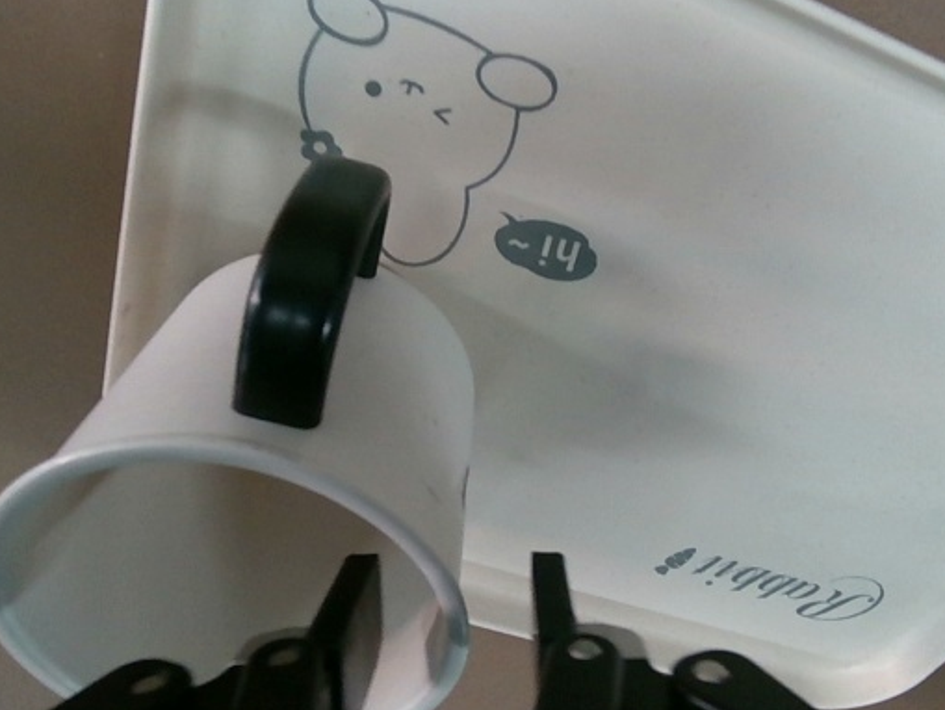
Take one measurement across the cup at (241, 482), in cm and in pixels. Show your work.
Actual span: about 7.4 cm
Edges: (58, 451), (461, 521)
Span in pixels = sqrt((461 - 58)^2 + (521 - 451)^2) = 409 px
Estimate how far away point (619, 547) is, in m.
0.253
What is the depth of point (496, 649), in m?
0.282
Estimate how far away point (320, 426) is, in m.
0.132
